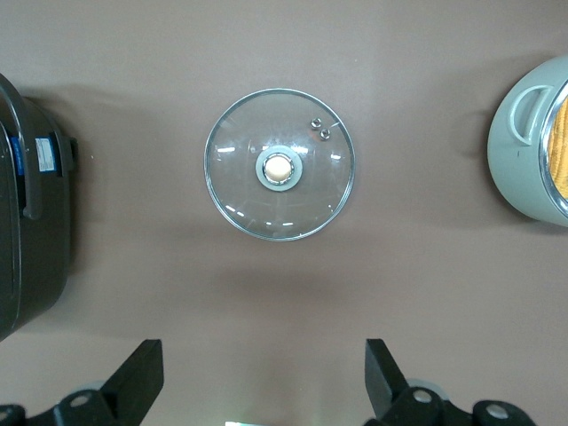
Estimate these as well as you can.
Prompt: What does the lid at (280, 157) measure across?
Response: The width across the lid at (280, 157) works out to 23.7 cm.

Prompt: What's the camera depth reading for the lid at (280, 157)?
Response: In camera coordinates, the lid at (280, 157) has a depth of 50.7 cm.

